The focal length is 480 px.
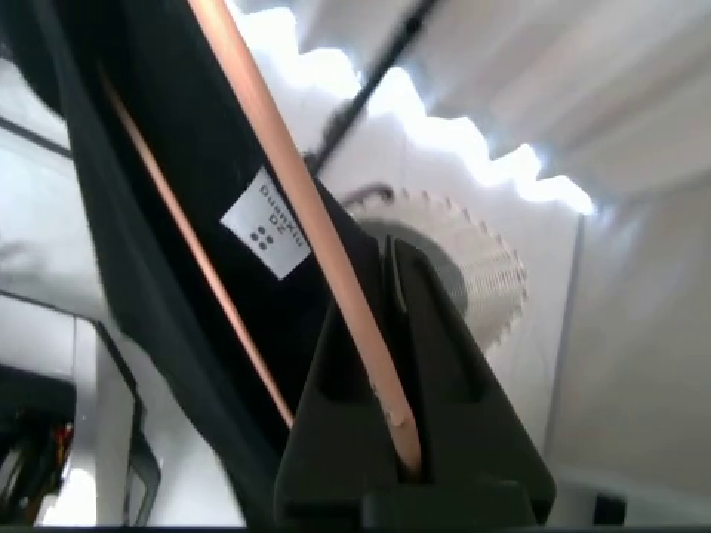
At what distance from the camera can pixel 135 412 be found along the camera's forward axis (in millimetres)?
751

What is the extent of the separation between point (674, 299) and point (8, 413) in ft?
4.409

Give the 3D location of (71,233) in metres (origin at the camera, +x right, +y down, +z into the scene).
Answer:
(-0.585, -0.069, 0.957)

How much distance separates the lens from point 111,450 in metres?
0.715

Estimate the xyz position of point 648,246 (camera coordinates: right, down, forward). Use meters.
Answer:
(0.748, -0.052, 1.235)

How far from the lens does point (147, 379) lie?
919 millimetres

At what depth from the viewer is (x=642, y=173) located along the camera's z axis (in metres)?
1.235

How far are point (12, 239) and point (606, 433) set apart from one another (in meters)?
1.359

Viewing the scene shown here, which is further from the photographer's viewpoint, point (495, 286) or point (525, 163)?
point (525, 163)

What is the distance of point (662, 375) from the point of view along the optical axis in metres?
1.071

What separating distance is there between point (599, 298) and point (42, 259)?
4.392 ft

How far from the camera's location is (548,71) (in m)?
1.023

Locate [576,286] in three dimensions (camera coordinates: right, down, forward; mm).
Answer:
(629, 57, 1376)

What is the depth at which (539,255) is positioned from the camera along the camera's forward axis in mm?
1379

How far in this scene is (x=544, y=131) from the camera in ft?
3.843

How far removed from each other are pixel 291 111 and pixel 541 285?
83.9 centimetres

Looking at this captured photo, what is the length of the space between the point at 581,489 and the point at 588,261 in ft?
2.026

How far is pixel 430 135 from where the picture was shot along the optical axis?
4.200 feet

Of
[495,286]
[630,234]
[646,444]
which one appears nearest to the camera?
[495,286]

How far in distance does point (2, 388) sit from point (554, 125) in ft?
3.982

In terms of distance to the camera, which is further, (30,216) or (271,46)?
(271,46)

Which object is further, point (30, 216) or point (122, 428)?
point (30, 216)

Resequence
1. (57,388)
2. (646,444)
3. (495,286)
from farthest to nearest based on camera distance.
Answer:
(646,444), (495,286), (57,388)
